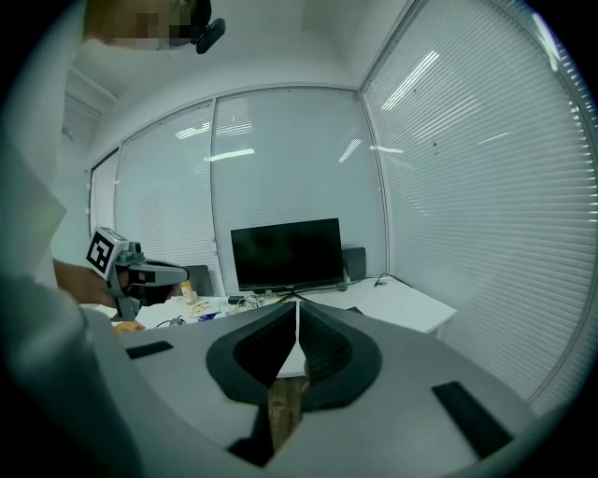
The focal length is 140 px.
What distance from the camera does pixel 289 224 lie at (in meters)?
0.74

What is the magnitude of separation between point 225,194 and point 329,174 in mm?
718

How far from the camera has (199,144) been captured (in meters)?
0.84

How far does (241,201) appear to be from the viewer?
0.89m

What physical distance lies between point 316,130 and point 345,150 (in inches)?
10.24

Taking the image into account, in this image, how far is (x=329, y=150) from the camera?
0.91 metres

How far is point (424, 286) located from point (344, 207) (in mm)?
704

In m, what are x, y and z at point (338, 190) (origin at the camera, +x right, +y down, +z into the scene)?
(0.254, -0.316, 0.928)

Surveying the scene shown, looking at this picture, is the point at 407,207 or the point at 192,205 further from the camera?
the point at 192,205

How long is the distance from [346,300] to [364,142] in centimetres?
112.1

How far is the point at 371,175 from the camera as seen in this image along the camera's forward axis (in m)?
0.94

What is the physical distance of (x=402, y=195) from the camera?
30.81 inches

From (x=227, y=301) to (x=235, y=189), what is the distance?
72.2 centimetres

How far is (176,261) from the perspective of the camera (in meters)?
0.86

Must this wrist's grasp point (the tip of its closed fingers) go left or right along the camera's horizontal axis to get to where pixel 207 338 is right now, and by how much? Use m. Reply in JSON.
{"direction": "left", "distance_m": 0.034}

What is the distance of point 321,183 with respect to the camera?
0.92 metres

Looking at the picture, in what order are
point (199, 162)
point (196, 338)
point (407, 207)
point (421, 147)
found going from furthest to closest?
1. point (199, 162)
2. point (407, 207)
3. point (421, 147)
4. point (196, 338)

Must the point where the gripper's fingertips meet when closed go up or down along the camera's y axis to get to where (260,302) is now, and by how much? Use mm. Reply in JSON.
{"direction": "down", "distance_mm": 321}

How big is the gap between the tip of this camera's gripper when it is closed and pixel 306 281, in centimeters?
68.0

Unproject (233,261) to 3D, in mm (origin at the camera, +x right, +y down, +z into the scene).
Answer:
(-462, 168, 901)

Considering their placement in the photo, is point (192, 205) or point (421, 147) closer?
point (421, 147)

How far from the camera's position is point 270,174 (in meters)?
0.89

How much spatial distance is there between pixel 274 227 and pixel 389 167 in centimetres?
88.2

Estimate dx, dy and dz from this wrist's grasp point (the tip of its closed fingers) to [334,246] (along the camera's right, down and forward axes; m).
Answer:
(0.183, 0.000, 0.649)

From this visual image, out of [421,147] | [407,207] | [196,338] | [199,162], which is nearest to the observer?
[196,338]

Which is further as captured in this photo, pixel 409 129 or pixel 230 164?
pixel 230 164

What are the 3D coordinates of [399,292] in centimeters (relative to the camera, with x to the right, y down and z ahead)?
(56.4, 32.1, 69.5)
